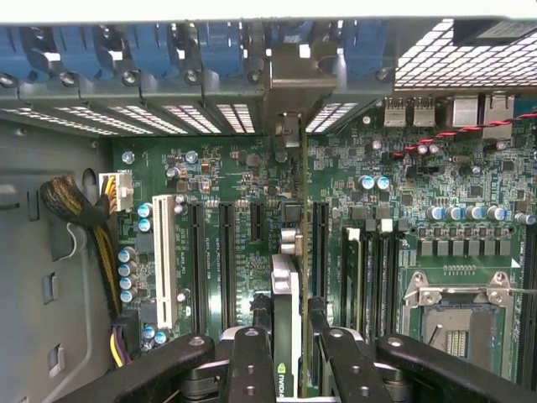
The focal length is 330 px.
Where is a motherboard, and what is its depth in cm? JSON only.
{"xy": [416, 252], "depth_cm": 22.1}
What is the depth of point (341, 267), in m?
0.22
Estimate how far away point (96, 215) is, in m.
0.16
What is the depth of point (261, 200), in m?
0.22
